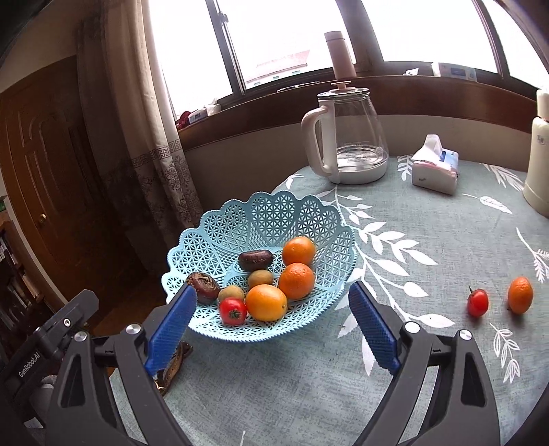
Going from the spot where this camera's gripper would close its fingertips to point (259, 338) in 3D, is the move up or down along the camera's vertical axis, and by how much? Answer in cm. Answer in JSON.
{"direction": "down", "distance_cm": 5.0}

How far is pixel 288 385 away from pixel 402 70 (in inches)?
32.59

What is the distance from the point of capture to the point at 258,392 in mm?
140

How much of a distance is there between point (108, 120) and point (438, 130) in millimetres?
1579

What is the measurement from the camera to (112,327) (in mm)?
1106

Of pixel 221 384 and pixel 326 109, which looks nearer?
pixel 221 384

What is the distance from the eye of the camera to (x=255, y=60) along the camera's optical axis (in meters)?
0.674

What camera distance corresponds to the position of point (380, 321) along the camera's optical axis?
0.243 feet

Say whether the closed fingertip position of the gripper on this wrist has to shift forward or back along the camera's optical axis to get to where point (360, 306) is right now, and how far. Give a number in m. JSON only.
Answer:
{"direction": "back", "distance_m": 0.035}

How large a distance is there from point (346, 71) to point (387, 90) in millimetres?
130

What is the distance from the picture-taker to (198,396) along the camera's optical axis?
0.462ft

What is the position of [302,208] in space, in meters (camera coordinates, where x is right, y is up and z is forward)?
(0.041, 0.025, 0.286)

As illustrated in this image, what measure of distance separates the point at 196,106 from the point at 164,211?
22.31 inches

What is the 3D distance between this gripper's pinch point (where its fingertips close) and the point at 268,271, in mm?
107

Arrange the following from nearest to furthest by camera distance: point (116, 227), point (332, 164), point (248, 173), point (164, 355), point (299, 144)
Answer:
point (164, 355) → point (332, 164) → point (299, 144) → point (248, 173) → point (116, 227)

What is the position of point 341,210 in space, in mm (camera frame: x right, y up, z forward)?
(111, 27, 330)

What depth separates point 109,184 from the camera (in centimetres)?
108.9

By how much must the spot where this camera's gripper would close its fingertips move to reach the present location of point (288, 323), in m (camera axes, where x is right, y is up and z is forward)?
(0.013, -0.053, 0.050)

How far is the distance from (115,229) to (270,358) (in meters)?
1.662

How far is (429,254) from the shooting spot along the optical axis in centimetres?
20.7

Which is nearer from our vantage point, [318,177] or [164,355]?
[164,355]

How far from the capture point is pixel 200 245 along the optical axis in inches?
11.04

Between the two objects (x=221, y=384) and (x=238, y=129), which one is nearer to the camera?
(x=221, y=384)

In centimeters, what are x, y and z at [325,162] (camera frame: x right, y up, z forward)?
(10.5, 12.8, 40.2)

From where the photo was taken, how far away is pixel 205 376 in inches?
6.21

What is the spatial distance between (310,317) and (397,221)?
207mm

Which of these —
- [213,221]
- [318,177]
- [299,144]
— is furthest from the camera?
[299,144]
